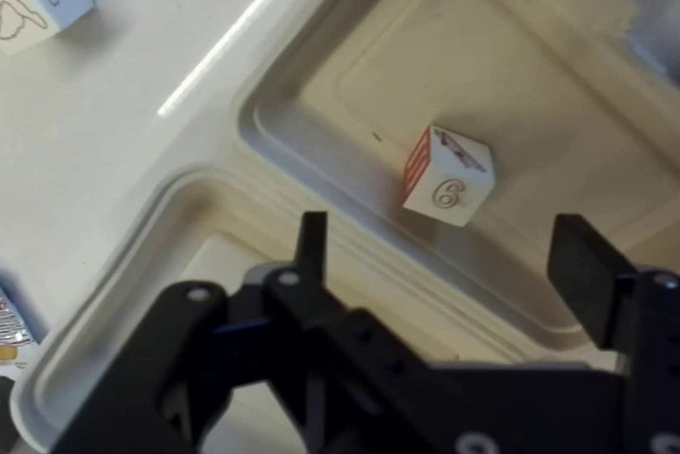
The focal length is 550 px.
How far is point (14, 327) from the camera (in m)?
0.365
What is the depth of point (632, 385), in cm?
8.1
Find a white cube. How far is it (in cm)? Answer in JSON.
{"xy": [449, 176], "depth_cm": 23.9}
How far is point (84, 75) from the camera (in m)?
0.256
